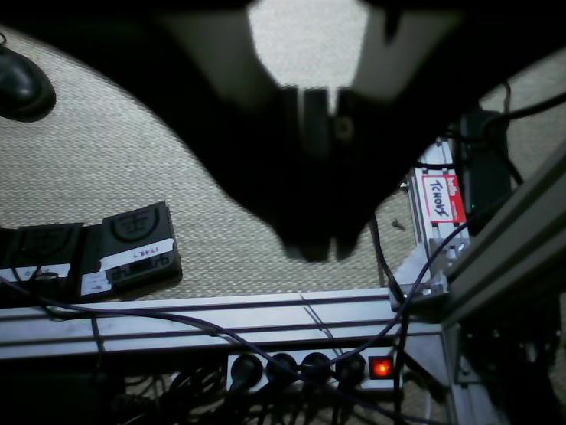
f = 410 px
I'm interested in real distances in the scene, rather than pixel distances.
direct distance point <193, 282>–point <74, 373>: 168 millimetres.
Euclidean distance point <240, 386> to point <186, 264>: 191 millimetres.
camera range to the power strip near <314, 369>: 494 millimetres.
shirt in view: No.
